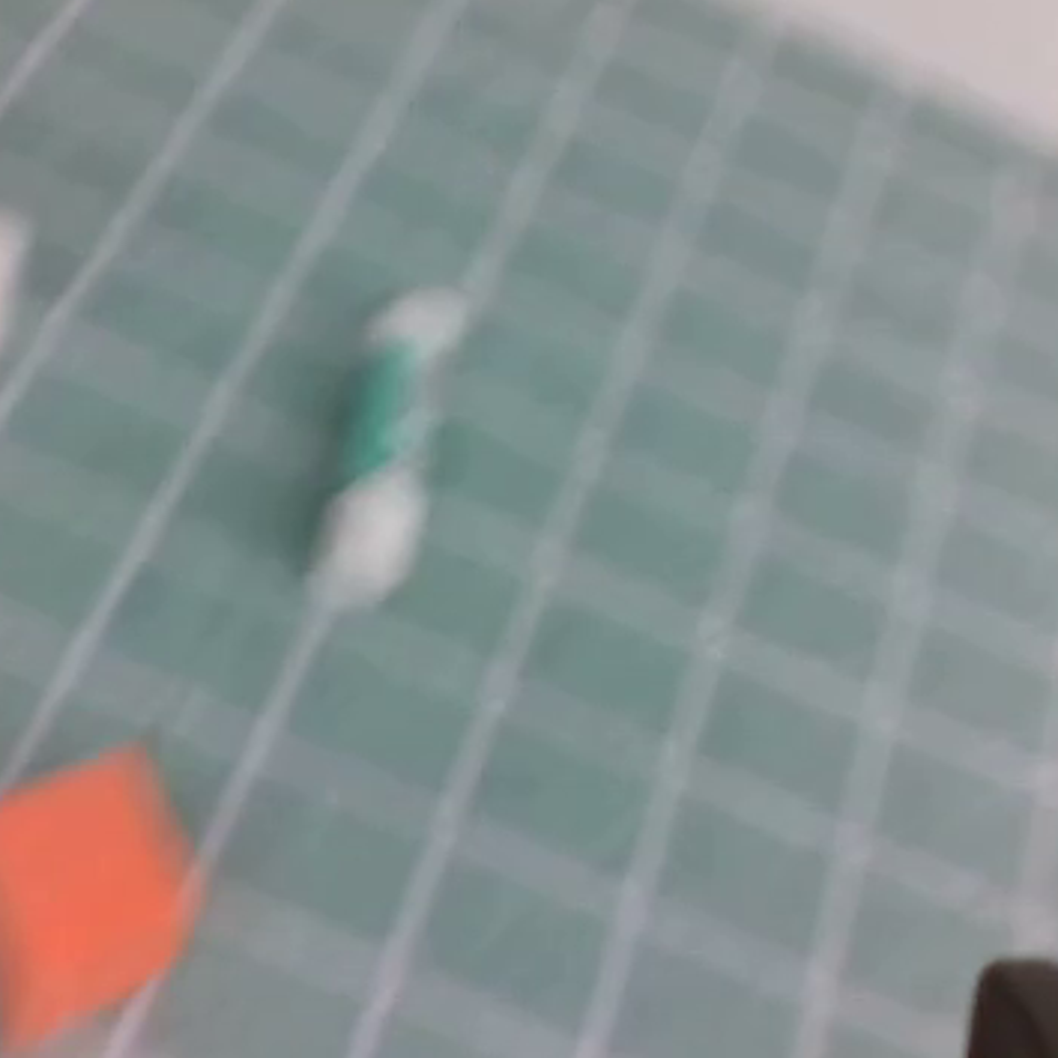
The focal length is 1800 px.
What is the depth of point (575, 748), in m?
0.45
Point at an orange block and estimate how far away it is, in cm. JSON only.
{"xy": [76, 898], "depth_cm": 35.9}
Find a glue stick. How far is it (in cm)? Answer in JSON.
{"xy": [369, 536], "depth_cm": 44.8}
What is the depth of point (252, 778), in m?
0.43
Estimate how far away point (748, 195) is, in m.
0.58
